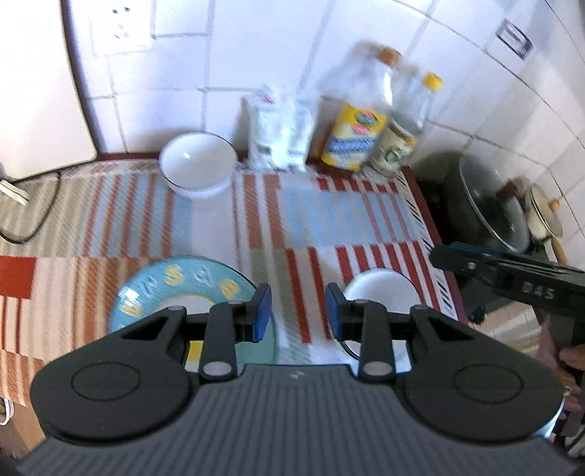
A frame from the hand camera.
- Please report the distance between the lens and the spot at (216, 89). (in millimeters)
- Depth: 360 mm.
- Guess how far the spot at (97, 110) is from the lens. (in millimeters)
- The depth is 325 mm.
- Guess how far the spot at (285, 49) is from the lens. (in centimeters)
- The depth is 32.0 cm.
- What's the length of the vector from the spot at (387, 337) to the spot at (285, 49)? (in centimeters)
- 38.4 cm
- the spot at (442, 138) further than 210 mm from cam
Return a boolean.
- true
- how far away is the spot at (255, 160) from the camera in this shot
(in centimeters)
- The spot at (255, 160) sits about 43.7 cm away.
